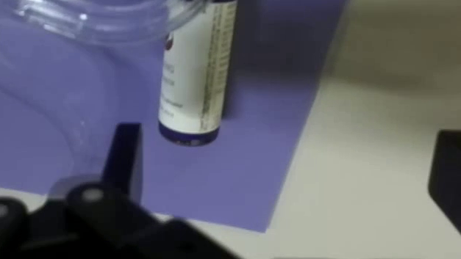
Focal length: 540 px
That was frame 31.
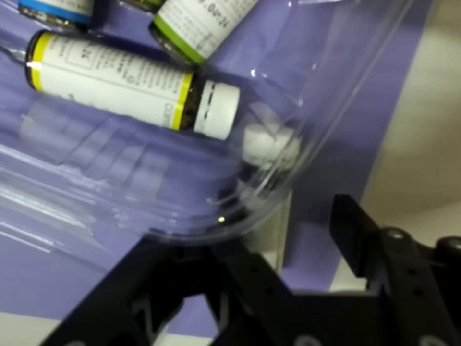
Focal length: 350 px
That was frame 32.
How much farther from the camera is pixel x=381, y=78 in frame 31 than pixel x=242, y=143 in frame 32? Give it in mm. 67 millimeters
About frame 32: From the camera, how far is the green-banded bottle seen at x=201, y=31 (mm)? approximately 122 millimeters
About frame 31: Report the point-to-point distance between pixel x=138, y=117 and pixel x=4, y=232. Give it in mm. approximately 125 millimeters
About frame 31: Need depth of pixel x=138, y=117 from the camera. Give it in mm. approximately 222 millimeters
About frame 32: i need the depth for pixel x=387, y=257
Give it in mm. approximately 104 millimeters
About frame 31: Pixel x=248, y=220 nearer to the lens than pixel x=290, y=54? no
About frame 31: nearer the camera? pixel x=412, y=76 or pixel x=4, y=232 pixel x=4, y=232
